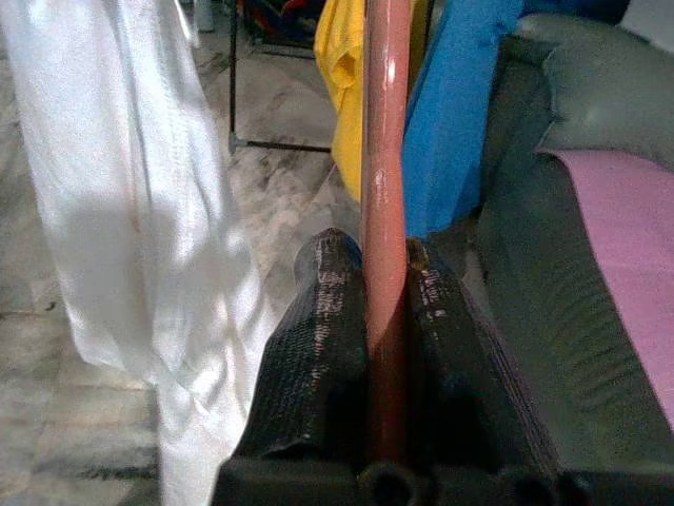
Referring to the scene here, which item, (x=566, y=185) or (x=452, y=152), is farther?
(x=452, y=152)

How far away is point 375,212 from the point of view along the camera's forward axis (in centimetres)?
7.4

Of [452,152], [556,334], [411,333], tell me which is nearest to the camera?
[411,333]

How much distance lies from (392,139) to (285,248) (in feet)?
3.207

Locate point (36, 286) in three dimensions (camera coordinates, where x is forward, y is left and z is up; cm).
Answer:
(88.6, 62.7, -7.8)

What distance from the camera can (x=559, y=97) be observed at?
2.520 feet

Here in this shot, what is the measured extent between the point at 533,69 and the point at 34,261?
1126 mm

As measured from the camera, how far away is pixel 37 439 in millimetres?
704

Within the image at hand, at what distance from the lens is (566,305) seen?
2.190ft

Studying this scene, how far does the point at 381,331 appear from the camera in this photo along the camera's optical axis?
6.9cm

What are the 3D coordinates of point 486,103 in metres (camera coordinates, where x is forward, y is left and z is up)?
(0.892, -0.309, 0.302)

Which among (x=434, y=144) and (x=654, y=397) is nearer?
(x=654, y=397)

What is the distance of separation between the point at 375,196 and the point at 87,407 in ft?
2.812

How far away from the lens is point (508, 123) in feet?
3.141

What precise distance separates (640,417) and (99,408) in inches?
32.50

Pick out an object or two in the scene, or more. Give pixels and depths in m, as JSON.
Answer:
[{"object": "red bar", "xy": [387, 179], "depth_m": 0.075}]

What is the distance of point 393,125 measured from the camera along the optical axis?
0.249 feet

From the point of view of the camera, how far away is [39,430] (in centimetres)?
71.3
